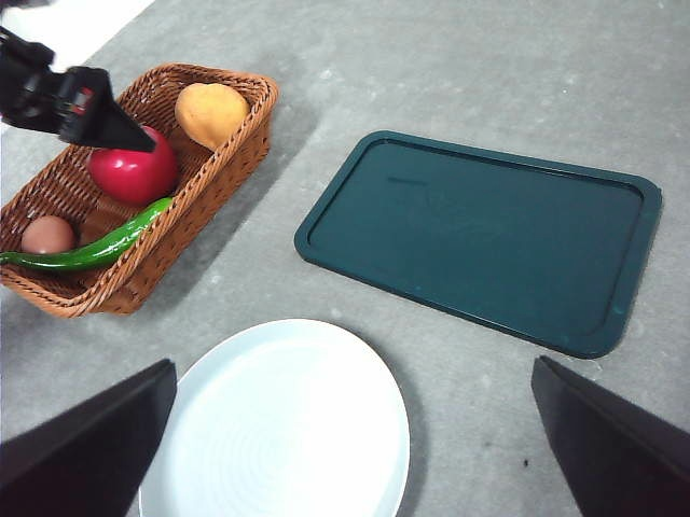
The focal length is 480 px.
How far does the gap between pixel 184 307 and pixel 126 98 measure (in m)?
0.273

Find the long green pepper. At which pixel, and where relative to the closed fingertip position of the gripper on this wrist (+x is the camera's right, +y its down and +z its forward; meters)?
[98,248], offset (-0.231, -0.037, 0.318)

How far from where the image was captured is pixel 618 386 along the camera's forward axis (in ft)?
1.007

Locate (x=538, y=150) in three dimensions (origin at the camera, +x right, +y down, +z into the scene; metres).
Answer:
(0.164, -0.095, 0.432)

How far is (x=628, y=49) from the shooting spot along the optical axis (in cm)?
47.8

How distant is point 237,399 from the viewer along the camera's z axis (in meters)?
0.358

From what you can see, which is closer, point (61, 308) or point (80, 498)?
point (80, 498)

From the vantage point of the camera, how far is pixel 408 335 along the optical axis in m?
0.361

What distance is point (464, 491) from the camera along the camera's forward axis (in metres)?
0.294

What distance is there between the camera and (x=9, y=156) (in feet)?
2.143

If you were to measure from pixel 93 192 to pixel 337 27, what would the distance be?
363mm

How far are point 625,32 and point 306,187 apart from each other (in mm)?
359

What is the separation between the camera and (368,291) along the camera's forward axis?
0.391m

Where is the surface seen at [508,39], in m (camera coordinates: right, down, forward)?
(0.169, -0.238, 0.533)

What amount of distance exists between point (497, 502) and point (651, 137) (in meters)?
0.321

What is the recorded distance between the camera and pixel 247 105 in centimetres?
49.4

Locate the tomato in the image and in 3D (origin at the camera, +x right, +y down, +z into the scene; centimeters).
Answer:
[133,172], at (-21.0, -8.0, 46.5)

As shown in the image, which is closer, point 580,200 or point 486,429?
point 486,429
